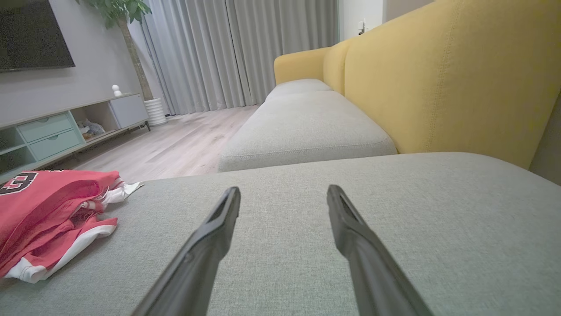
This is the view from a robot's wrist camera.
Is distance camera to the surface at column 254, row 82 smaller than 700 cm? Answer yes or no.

yes

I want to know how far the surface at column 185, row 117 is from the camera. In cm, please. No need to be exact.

about 345 cm

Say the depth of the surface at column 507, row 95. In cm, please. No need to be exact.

about 46 cm

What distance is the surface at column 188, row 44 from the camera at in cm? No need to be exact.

about 331 cm

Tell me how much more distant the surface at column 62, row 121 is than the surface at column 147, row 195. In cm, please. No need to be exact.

about 139 cm

